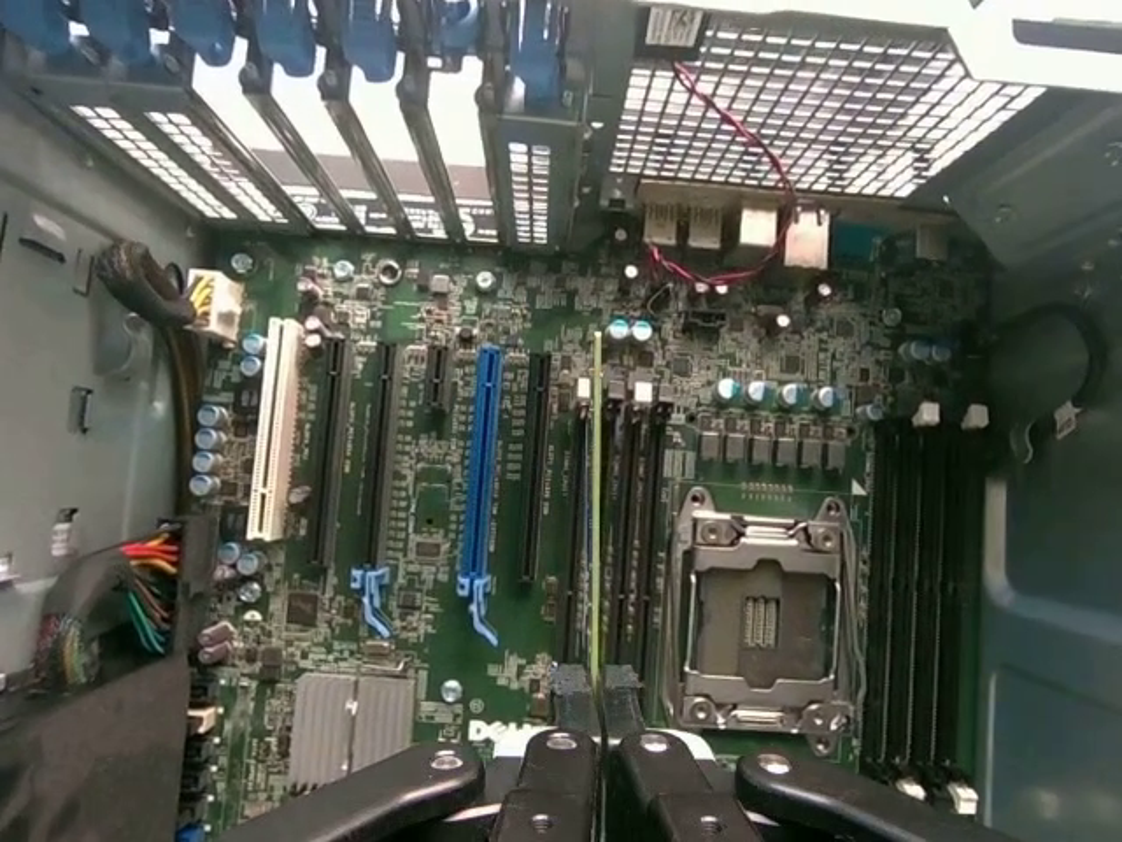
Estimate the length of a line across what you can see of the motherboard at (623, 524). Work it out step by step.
Physical span ≈ 26.3 cm
Opposite edges: (222, 533), (872, 519)
Span in pixels = sqrt((872 - 222)^2 + (533 - 519)^2) = 650 px
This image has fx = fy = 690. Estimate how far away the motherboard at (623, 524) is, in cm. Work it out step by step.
Distance = focal length * physical span / span in pixels = 690 * 26.3 / 650 = 27.9 cm
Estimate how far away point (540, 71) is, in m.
0.17
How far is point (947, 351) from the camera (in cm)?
28.4
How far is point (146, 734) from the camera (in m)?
0.22
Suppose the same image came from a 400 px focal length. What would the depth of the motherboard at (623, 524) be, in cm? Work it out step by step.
Distance = focal length * physical span / span in pixels = 400 * 26.3 / 650 = 16.2 cm
